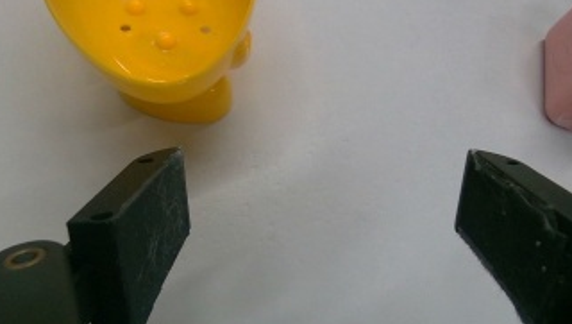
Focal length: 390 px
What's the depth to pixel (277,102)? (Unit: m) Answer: 0.185 meters or so.
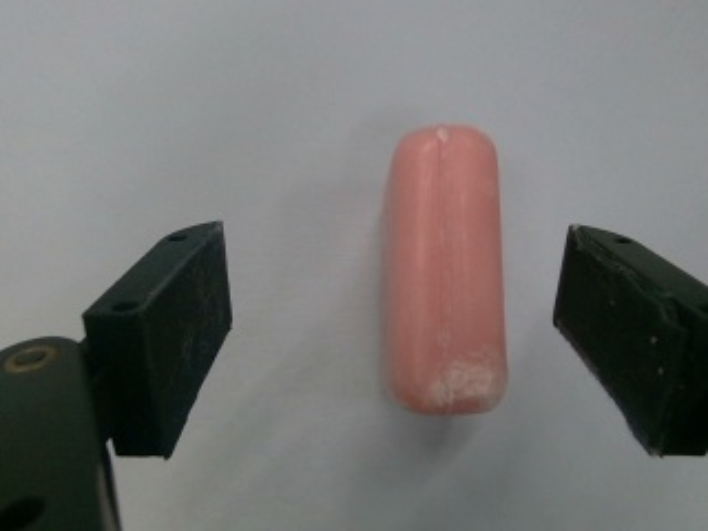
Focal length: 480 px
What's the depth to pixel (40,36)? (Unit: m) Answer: 0.191 meters or so.
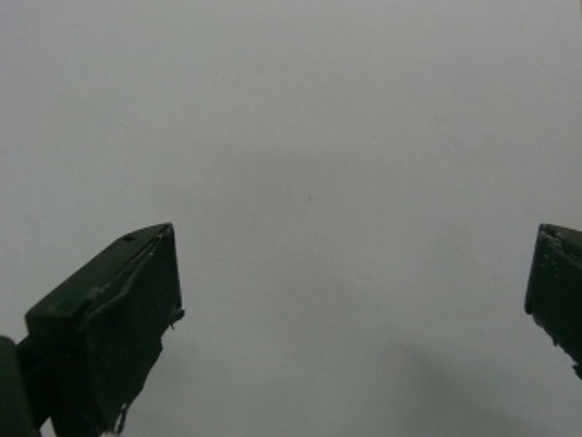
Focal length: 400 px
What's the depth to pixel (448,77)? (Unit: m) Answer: 0.195 meters or so.
